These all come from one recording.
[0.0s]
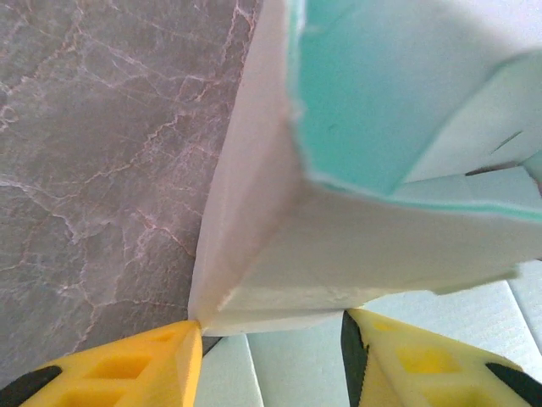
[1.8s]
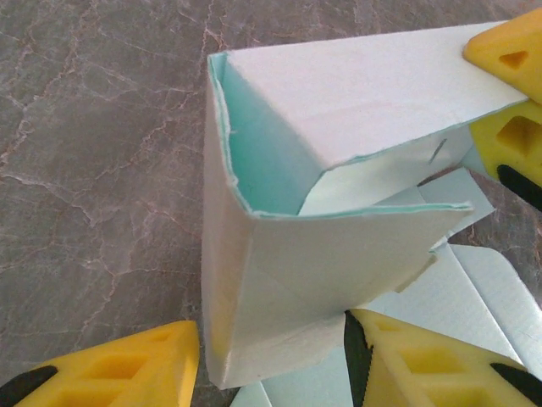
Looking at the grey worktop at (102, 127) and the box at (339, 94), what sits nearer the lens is the box.
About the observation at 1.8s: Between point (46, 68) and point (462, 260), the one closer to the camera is point (46, 68).
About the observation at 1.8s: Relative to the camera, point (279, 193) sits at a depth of 7cm.
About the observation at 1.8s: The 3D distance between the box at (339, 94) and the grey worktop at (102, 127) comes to 13cm.
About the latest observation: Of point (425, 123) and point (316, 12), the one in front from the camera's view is point (425, 123).
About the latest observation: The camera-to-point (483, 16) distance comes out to 39cm.
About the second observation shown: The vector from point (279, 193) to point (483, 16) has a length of 47cm.
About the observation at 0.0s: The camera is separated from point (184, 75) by 15cm.
